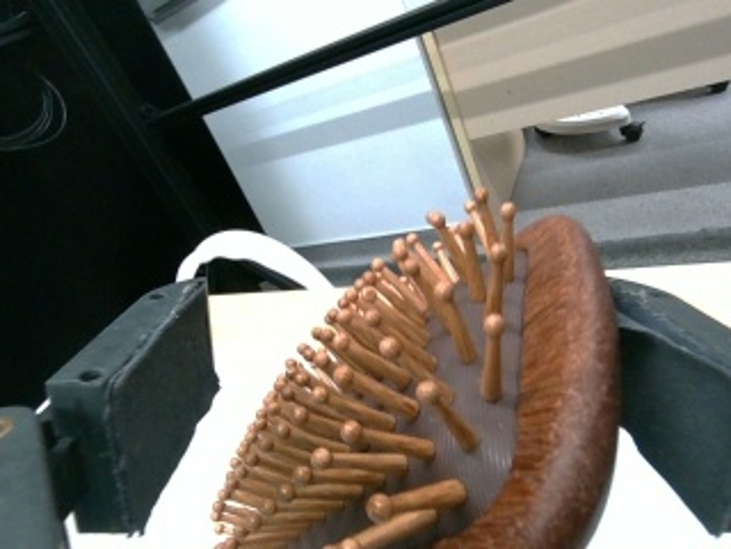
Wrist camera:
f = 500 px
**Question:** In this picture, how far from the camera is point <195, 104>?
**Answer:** Approx. 119.0 centimetres.

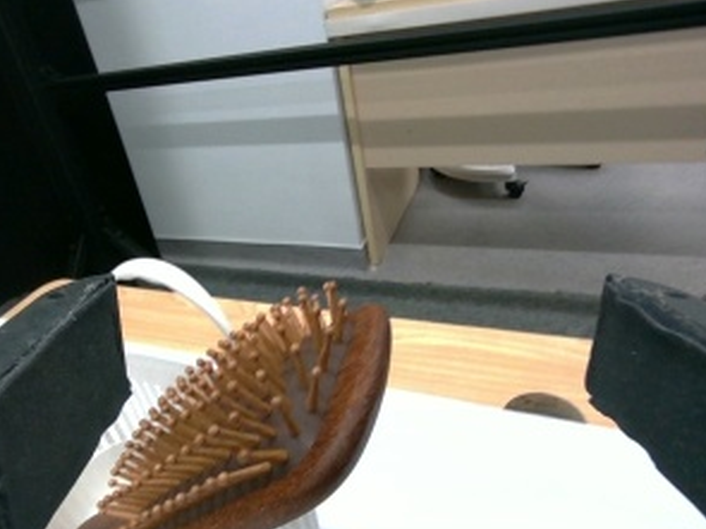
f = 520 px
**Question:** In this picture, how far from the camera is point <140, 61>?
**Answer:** Approx. 141.4 centimetres.

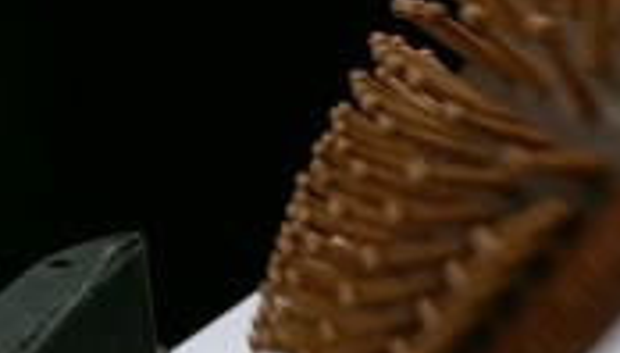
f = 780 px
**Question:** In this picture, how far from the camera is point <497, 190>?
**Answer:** Approx. 10.6 centimetres.

